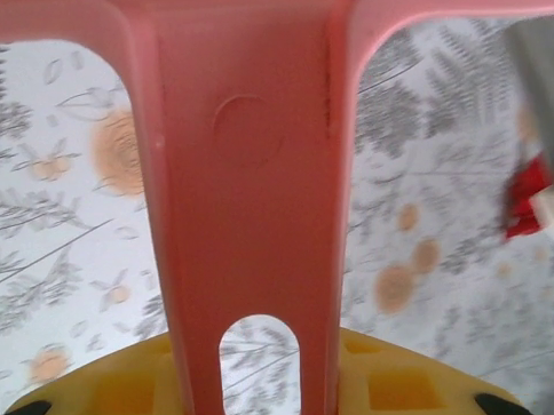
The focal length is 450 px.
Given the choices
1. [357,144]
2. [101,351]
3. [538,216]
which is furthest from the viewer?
[538,216]

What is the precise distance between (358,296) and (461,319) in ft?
0.402

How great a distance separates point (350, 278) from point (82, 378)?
10.63 inches

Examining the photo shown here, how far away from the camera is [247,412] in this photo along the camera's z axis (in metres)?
0.292

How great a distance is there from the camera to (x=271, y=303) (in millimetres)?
65

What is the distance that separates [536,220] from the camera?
1.318 ft

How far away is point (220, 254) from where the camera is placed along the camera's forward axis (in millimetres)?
61

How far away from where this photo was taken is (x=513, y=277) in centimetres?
43.1

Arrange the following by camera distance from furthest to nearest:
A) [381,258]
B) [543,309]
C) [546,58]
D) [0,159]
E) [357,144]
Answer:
[543,309] > [381,258] > [357,144] > [0,159] > [546,58]

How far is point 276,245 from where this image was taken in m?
0.061

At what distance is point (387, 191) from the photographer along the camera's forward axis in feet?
1.107

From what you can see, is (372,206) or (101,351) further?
(372,206)

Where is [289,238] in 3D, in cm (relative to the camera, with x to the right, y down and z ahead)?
(0.2, 0.4, 6.1)

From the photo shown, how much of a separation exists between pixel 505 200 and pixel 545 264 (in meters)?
0.096

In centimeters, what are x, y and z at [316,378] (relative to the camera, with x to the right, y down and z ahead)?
(0.6, 2.6, 6.9)

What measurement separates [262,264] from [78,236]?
0.636ft

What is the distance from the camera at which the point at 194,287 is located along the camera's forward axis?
0.203 feet

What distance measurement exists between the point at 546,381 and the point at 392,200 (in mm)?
296

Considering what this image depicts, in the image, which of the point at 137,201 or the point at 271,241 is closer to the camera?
the point at 271,241

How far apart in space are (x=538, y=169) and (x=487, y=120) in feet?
0.227

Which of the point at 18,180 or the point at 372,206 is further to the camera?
the point at 372,206

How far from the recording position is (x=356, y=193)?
1.057 feet

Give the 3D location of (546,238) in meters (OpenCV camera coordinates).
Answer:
(0.266, 0.030, 0.454)
